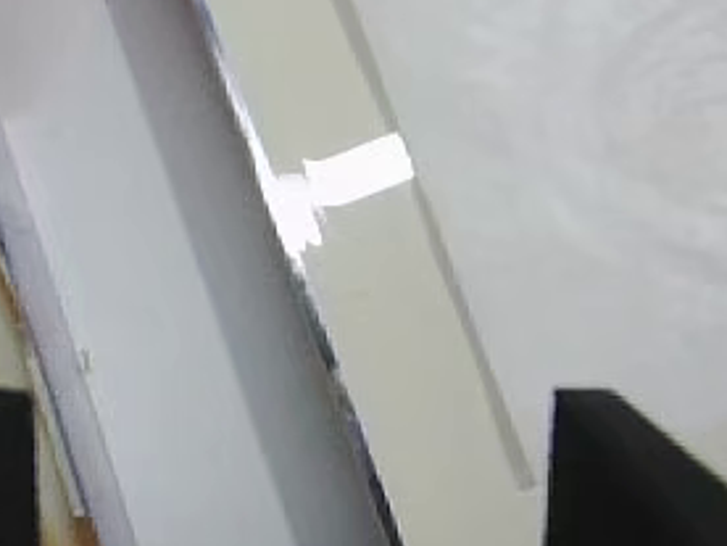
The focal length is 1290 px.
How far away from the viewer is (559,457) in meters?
0.115

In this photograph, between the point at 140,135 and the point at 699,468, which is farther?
the point at 140,135

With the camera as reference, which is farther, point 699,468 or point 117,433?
point 117,433

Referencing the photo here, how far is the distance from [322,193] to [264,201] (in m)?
0.013

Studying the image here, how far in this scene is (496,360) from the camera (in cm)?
28.7

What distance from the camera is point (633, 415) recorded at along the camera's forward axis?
0.373ft

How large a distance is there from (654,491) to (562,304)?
0.192 meters

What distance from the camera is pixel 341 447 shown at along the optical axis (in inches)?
11.31

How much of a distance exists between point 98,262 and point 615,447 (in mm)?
202

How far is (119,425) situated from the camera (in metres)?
0.287

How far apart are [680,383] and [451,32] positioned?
0.302 feet

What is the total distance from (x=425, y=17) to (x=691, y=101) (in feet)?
0.204

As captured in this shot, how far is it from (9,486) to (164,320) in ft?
0.595

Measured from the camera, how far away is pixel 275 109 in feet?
0.955

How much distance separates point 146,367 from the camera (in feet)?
0.945

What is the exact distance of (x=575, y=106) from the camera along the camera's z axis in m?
0.292

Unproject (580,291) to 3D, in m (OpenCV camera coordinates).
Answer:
(0.048, 0.004, 0.288)

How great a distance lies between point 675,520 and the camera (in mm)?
94

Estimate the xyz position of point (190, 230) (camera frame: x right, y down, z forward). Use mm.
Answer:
(-39, -10, 291)

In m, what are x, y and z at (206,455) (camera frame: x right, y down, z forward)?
(-0.035, 0.040, 0.287)

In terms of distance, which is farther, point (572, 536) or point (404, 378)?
point (404, 378)
